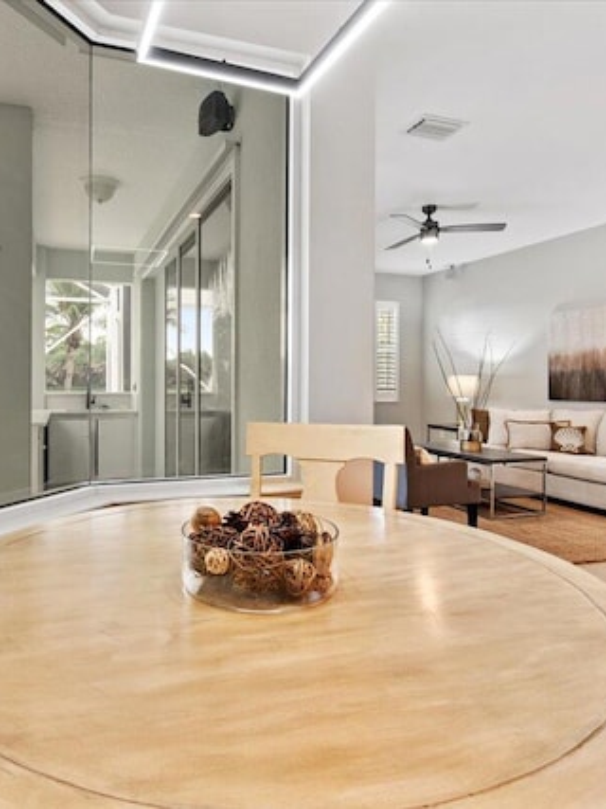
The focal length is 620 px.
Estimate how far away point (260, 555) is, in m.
0.887
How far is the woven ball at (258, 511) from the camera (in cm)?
99.4
